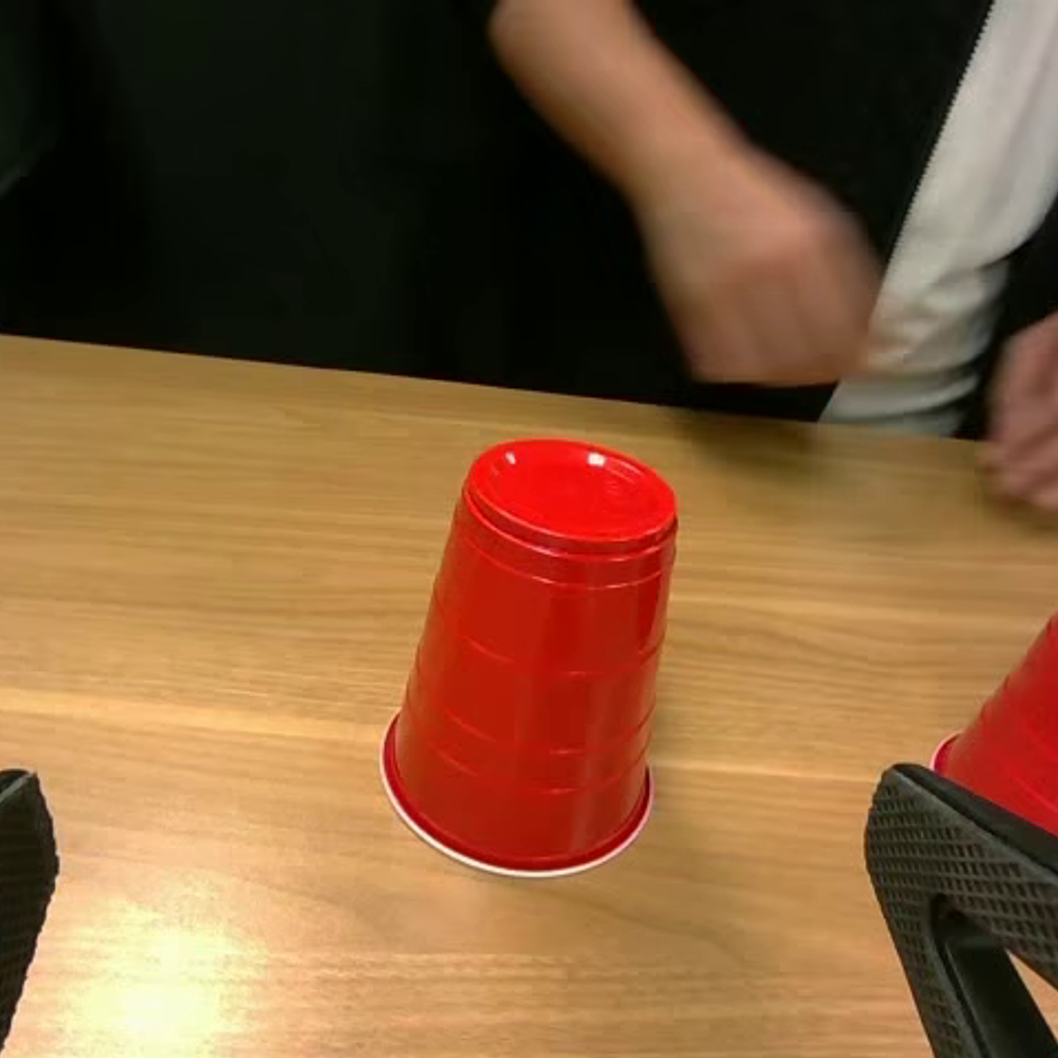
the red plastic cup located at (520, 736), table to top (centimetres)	11.6
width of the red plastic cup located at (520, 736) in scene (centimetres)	7.0
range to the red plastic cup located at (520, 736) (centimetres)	24.6
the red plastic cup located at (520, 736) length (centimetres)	13.3
